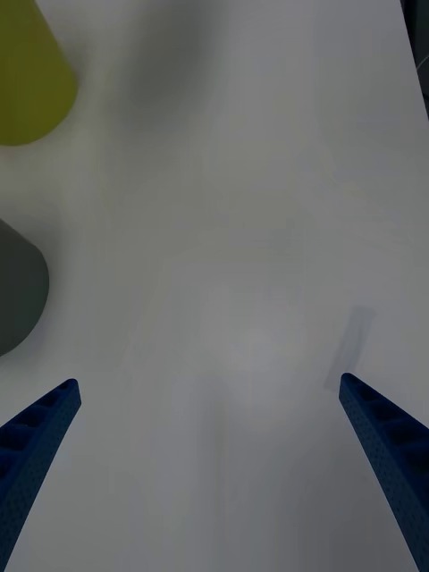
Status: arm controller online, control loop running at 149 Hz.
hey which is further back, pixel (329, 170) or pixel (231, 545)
pixel (329, 170)
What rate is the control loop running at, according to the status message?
149 Hz
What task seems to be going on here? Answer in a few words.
Unclear; the gripper is over a table, holding nothing
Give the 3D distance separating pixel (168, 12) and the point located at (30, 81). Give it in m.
0.237
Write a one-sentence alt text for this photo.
A blue two-fingered gripper over a white surface, with a yellow-green object and a dark grey object partly in view at the left.
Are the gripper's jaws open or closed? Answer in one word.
Open
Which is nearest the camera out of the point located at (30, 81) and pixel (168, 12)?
point located at (30, 81)
